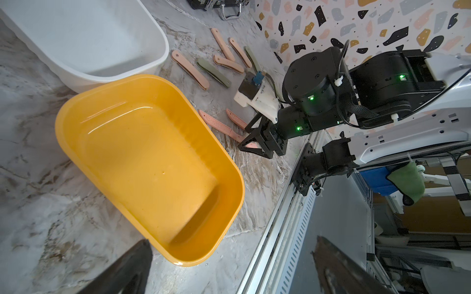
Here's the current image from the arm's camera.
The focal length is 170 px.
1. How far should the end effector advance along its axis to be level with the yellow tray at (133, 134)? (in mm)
about 183 mm
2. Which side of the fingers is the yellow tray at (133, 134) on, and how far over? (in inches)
left: 6.2 in
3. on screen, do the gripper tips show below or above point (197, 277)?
above
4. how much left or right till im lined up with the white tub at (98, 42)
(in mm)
left: 217 mm
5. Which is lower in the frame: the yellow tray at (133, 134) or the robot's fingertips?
the robot's fingertips
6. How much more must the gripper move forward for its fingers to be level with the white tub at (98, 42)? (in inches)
about 10.0 in
